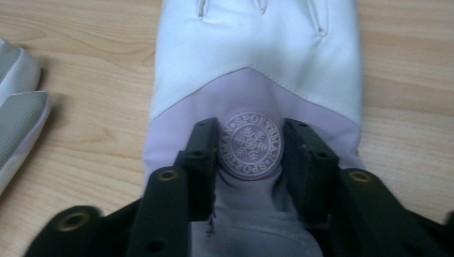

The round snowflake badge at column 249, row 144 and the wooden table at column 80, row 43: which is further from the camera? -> the wooden table
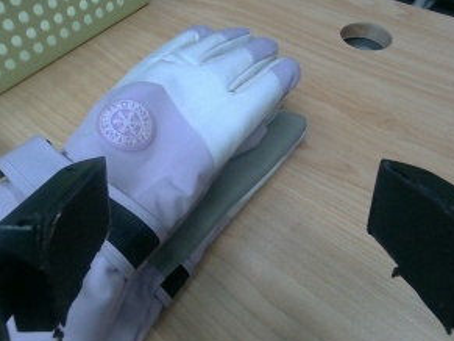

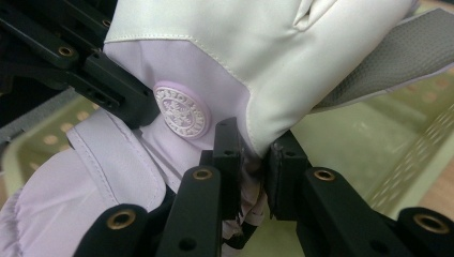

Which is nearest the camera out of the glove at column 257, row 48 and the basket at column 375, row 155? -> the glove
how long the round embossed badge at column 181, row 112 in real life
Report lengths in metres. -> 0.027 metres
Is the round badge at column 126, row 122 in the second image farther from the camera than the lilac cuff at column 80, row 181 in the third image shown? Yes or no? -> yes
